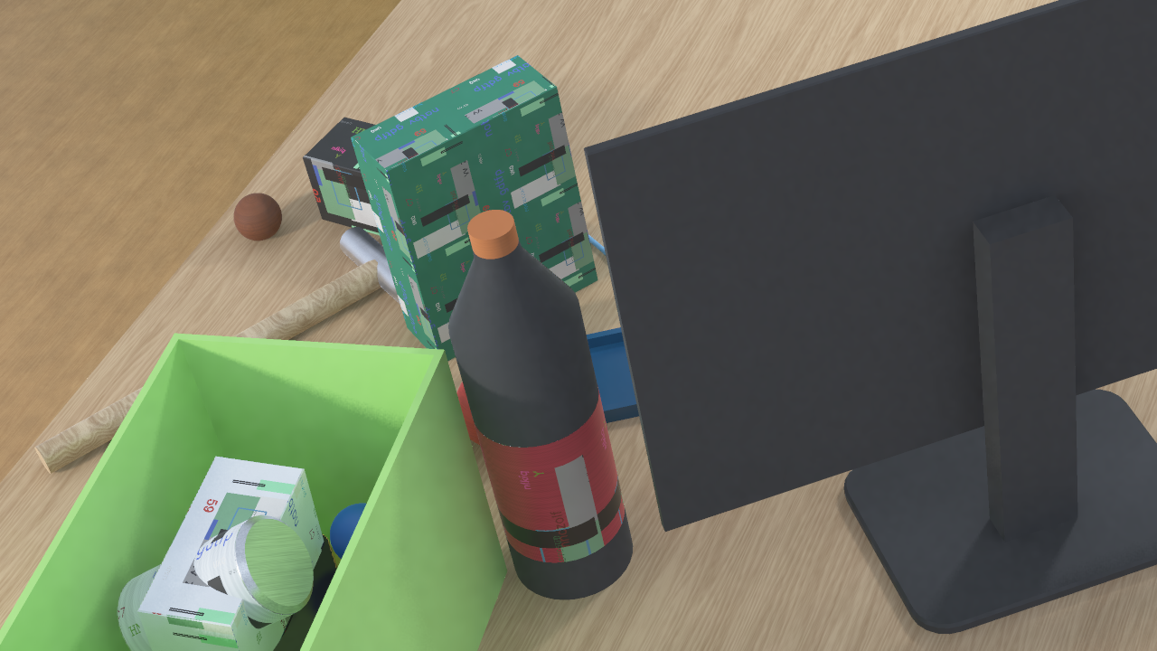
How far into the scene is the box at (214, 511), counting from the camera, in m?
Answer:
Estimated at 1.35 metres.
How far into the scene is the ball at (258, 216), counting from the camera, in m?
Answer:
Estimated at 1.84 metres.
How far into the scene is the monitor at (911, 303), counting from the camera, in m?
Answer:
Estimated at 1.32 metres.
How far into the scene is the spot at pixel (1113, 54), counting from the camera, in m?
Answer:
Estimated at 1.25 metres.
How far into the scene is the spot at pixel (21, 438), counting from the camera, in m?
Answer:
Estimated at 3.01 metres.
